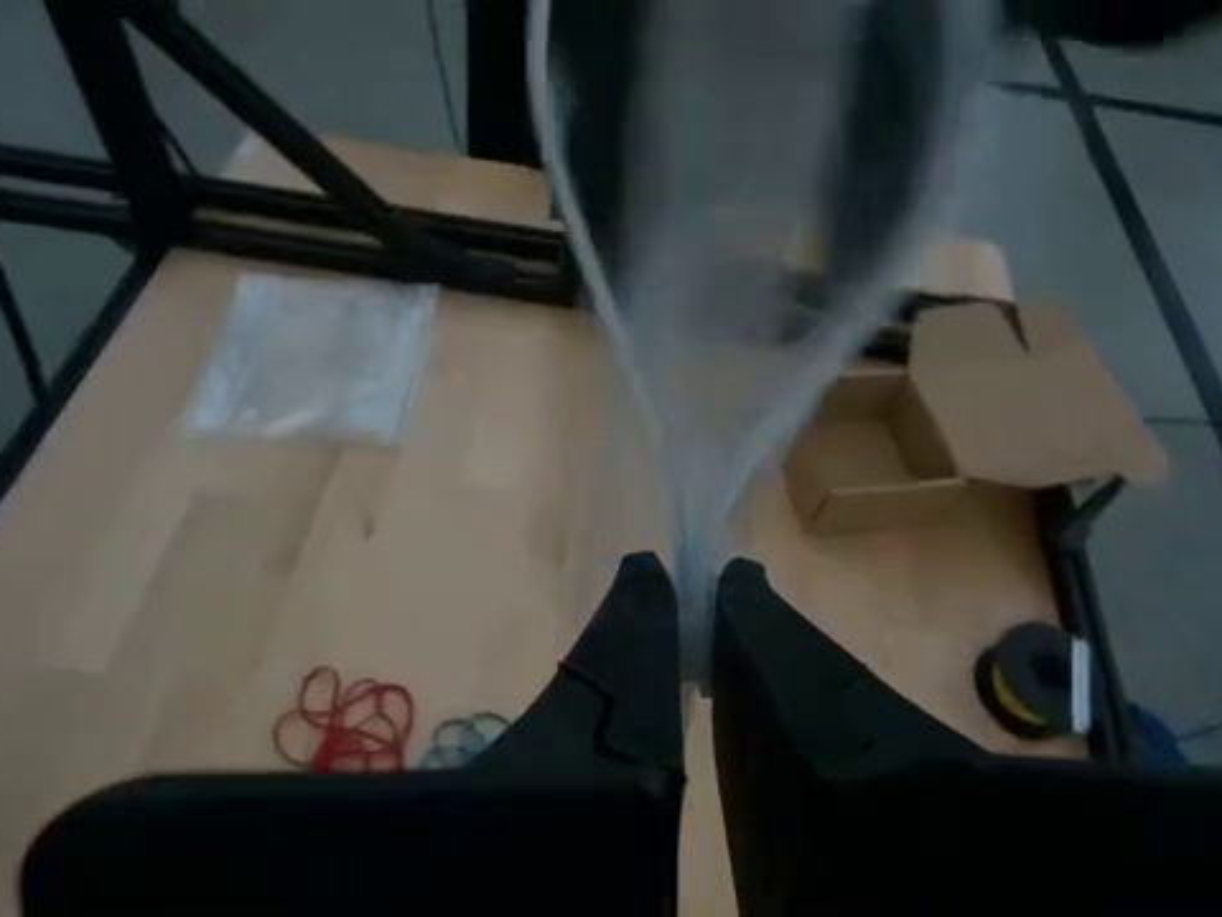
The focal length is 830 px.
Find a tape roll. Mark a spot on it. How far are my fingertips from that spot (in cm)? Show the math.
Where the fingertips would meet: at (681, 603), depth ~ 10.9 cm
Tape roll: at (1027, 666), depth ~ 50.8 cm
Ahead = object depth - fingertip depth = 50.8 - 10.9 = 39.9 cm
Right of the fingertips ~ 25.3 cm
Down from the fingertips ~ 10.8 cm
Total distance = sqrt(ahead**2 + right**2 + down**2) = sqrt(39.9**2 + 25.3**2 + 10.8**2) = 48.5 cm
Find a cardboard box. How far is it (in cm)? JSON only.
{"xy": [1004, 411], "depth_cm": 58.9}
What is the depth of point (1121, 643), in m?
1.343
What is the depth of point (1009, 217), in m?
2.014
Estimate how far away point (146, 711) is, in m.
0.469
